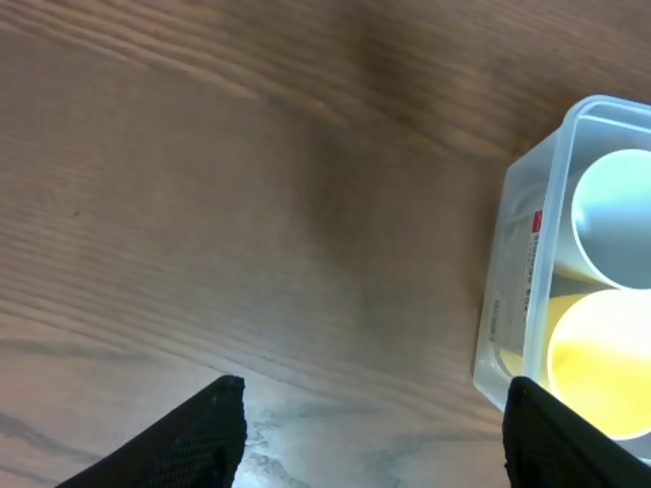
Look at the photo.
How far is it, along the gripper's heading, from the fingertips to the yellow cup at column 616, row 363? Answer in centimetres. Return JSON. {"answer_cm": 12}
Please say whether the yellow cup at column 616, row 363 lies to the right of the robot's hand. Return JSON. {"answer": true}
